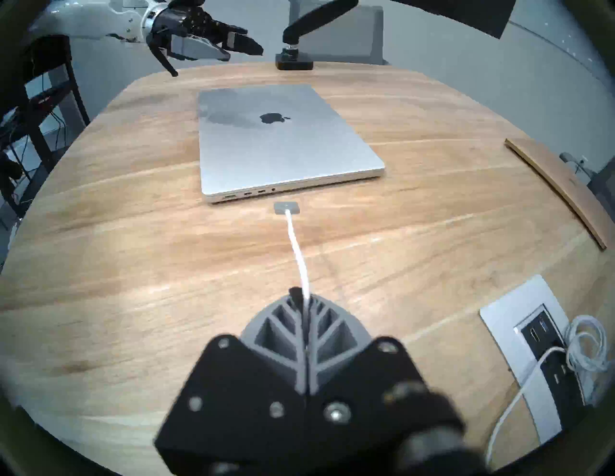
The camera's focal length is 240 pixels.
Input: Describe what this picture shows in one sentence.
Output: A gripper with grey fingers holds a white cable in front of a closed silver laptop on a wooden table, with a power outlet panel to the right and a robot arm in the background.
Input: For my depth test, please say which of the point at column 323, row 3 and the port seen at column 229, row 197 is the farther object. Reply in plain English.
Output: It's the point at column 323, row 3.
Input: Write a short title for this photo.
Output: Robot gripper holding a cable near a laptop
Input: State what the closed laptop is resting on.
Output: The closed laptop is resting on a wooden table.
